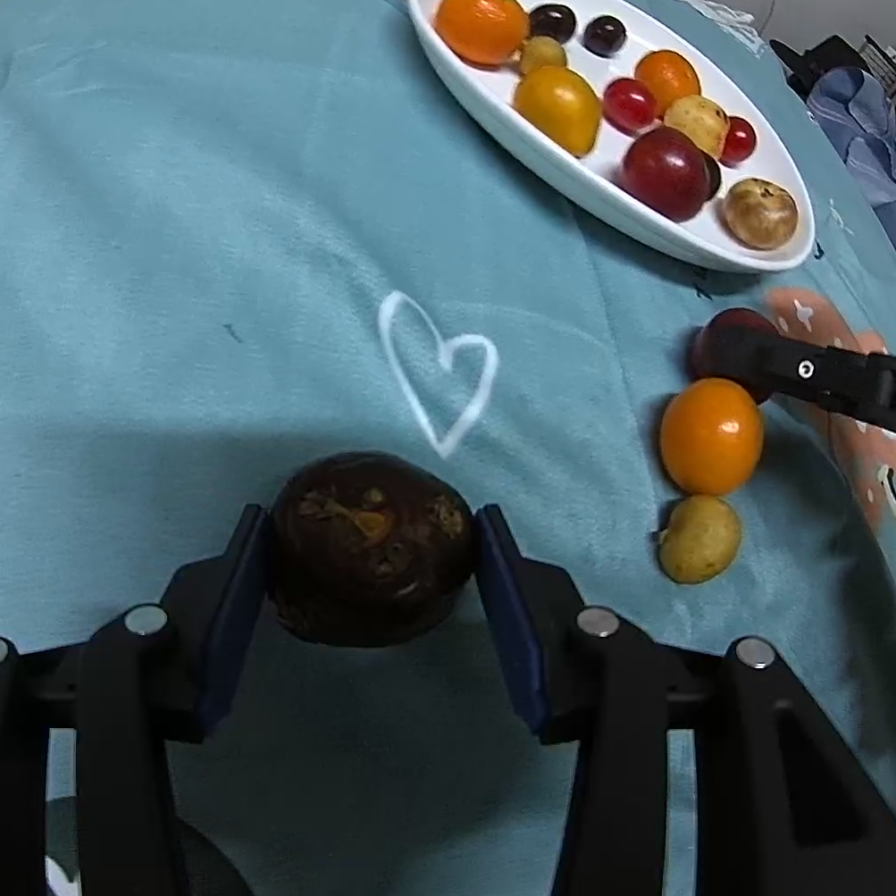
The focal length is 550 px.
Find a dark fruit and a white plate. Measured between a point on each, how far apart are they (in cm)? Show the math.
Dark fruit: at (372, 549), depth ≈ 10.4 cm
White plate: at (486, 94), depth ≈ 17.9 cm
Offset across the image ≈ 14.3 cm
Depth offset = 17.9 - 10.4 = 7.5 cm
Distance = sqrt(offset across the image^2 + depth offset^2) = sqrt(14.3^2 + 7.5^2) = 16.1 cm
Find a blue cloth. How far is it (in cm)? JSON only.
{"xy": [119, 162], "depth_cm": 16.6}
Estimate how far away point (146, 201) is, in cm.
16.1
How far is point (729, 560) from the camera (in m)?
0.137
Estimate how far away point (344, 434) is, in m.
0.146
